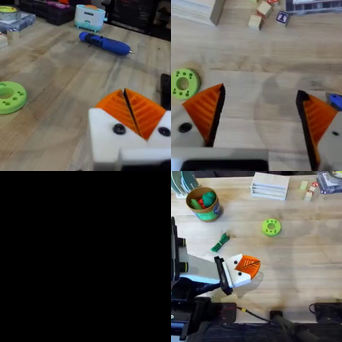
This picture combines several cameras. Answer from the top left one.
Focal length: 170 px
Prompt: How long is the blue screwdriver @ 104,43, as best you can tell? [m] A rough figure will do.
Response: Approximately 0.21 m.

Prompt: Quick check: width of the blue screwdriver @ 104,43? [m] A rough figure will do.
Response: Approximately 0.04 m.

